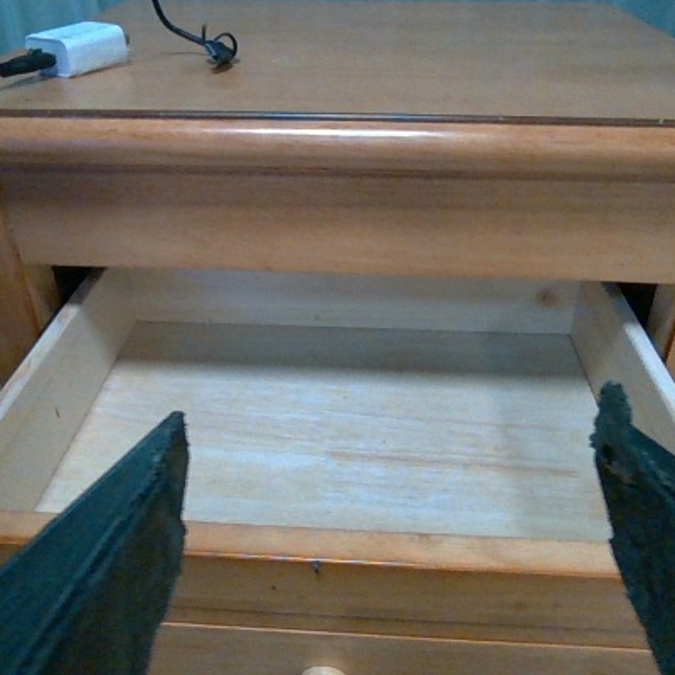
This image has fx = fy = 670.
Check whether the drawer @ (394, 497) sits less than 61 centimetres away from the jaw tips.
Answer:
yes
